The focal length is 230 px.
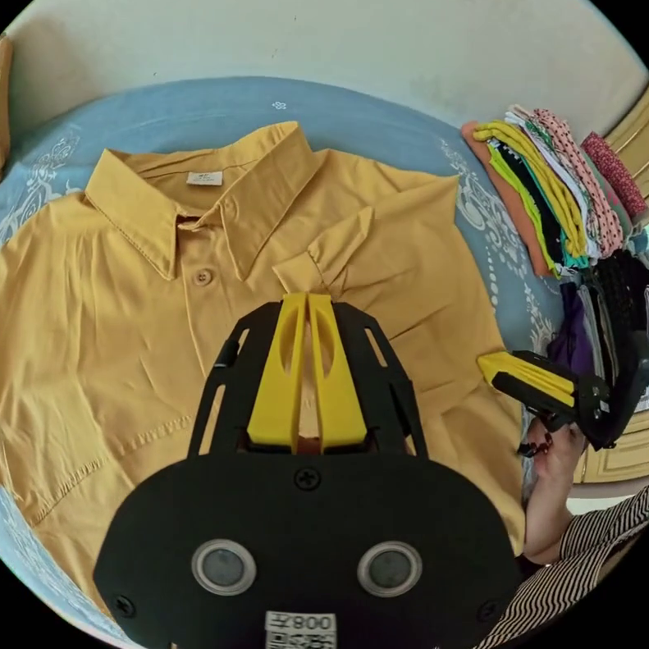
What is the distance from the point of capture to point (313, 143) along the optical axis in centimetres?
48.7

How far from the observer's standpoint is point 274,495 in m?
0.048

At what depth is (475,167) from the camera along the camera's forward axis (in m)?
0.641

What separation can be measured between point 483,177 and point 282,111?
746 mm

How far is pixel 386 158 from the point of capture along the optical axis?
0.533 meters

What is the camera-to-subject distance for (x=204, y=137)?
1.388ft

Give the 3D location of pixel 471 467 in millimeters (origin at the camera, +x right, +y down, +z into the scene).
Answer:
(335, 326, 411)

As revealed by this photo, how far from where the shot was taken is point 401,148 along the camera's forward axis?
556 mm

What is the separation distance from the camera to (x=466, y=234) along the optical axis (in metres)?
0.560

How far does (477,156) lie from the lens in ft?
2.129

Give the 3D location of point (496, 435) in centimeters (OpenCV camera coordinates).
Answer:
(42.8, 27.9, 44.8)

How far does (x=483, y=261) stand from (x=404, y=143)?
0.431 m

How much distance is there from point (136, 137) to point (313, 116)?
1.754 ft

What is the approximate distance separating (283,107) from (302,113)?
0.210 ft

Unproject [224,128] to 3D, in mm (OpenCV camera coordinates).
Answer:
(-259, -519, 438)

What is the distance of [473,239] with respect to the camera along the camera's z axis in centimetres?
56.3
